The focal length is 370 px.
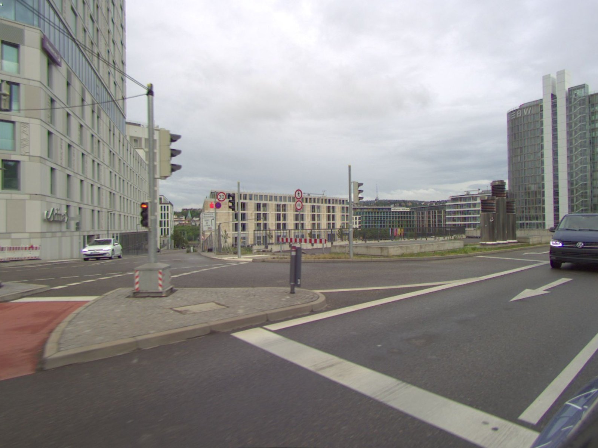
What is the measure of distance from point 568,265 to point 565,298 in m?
7.56

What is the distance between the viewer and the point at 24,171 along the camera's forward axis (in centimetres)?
2738

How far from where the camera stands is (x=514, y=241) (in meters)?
26.2

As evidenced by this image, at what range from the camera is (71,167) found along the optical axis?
3550 centimetres

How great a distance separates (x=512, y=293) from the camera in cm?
843

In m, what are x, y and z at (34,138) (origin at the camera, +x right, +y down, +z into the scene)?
(-20.65, -6.42, 27.83)

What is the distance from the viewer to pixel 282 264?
47.8ft

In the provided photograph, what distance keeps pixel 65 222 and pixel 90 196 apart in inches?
388

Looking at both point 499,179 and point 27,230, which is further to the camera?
point 27,230

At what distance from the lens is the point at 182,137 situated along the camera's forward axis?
7.32 meters

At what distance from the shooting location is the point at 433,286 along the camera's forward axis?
910 centimetres

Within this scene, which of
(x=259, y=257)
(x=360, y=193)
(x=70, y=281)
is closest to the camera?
(x=70, y=281)

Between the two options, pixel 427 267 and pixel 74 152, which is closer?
pixel 427 267

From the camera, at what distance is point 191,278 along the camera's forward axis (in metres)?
10.8

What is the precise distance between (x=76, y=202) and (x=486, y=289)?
129 ft

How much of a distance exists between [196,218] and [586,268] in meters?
27.3

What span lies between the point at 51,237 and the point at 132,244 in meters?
41.2

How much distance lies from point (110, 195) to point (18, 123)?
84.7 ft

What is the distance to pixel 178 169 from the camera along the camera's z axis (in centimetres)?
730

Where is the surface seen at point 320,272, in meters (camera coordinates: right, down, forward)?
(0.66, 1.45, 11.54)

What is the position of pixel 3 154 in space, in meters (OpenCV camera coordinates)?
(-22.05, -5.03, 26.53)

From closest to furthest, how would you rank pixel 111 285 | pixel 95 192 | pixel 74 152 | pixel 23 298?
pixel 23 298 < pixel 111 285 < pixel 74 152 < pixel 95 192

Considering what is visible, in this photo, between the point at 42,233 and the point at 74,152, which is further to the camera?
the point at 74,152
